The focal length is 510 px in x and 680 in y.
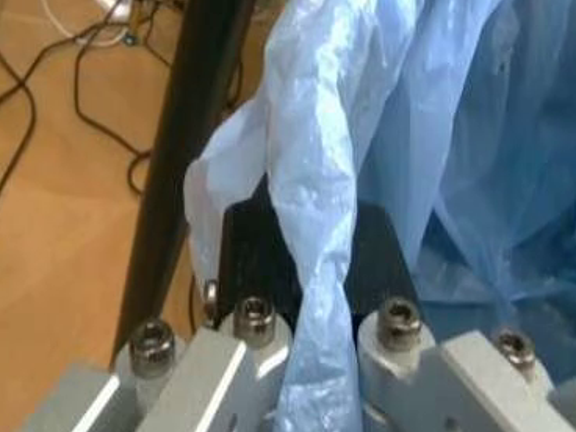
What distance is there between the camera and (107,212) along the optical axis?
88.5 cm

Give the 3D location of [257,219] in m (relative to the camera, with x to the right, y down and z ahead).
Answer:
(-0.007, 0.001, 0.117)

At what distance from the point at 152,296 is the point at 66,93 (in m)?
0.674

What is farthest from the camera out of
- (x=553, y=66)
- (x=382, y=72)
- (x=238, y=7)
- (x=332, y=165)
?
(x=238, y=7)

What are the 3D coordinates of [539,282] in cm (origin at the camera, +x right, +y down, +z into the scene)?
(9.9, 1.9, 20.6)

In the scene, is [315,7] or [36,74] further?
[36,74]

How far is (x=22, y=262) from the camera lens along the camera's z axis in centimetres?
78.3

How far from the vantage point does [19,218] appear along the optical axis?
2.695 ft

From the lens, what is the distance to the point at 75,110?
98.3 centimetres

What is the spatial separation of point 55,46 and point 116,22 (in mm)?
157

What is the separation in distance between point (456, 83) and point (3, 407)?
0.712m

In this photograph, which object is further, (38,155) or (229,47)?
(38,155)

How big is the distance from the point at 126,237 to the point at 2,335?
0.229 meters

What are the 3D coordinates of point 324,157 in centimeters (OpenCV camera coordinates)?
(0.8, -0.9, 10.4)

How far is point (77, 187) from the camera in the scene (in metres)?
0.893

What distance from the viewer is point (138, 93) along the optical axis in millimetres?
1065

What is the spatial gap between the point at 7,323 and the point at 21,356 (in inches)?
1.88

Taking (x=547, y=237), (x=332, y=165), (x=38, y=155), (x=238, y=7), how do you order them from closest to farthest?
(x=332, y=165) < (x=547, y=237) < (x=238, y=7) < (x=38, y=155)

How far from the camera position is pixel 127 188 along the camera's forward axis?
0.926m

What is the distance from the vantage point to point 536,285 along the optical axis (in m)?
0.207

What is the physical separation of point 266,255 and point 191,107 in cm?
27.7

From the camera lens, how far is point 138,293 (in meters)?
0.458

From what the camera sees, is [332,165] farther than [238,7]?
No
